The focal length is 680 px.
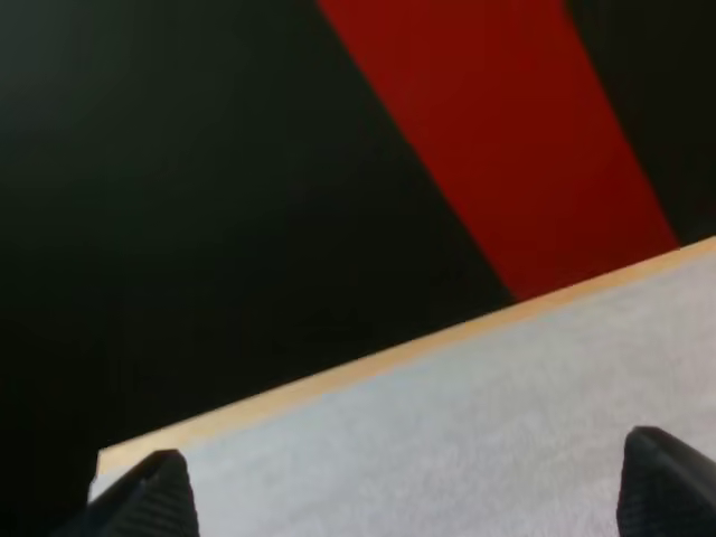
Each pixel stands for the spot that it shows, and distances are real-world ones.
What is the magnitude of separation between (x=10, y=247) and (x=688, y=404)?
3.071 feet

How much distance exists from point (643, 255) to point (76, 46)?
96.2 cm

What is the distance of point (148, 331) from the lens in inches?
45.09

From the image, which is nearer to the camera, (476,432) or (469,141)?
(476,432)

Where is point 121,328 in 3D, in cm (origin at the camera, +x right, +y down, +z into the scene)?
(-41.5, 7.9, 113.5)

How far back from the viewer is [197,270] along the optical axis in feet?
3.587

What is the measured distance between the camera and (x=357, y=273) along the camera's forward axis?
3.721ft

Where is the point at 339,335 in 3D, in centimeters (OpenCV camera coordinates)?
(-5.8, 9.5, 119.5)

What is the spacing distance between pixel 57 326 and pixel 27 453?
298 millimetres

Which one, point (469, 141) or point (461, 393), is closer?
point (461, 393)

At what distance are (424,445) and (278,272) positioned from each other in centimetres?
53.1

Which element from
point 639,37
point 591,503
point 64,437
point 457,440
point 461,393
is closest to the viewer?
point 591,503

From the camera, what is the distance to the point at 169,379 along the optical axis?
47.43 inches

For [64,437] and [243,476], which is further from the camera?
[64,437]

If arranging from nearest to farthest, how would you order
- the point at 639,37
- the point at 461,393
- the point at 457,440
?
the point at 457,440, the point at 461,393, the point at 639,37

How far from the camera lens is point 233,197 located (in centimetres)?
103.5

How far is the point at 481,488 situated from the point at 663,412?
0.182m

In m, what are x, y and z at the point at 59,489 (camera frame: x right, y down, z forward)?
(-0.596, 0.399, 1.311)

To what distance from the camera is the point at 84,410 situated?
1228 mm

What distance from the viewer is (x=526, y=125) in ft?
3.448

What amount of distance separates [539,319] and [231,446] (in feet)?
1.209

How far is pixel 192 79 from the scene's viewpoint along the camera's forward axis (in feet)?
3.078

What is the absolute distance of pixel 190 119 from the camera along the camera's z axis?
96.5 centimetres
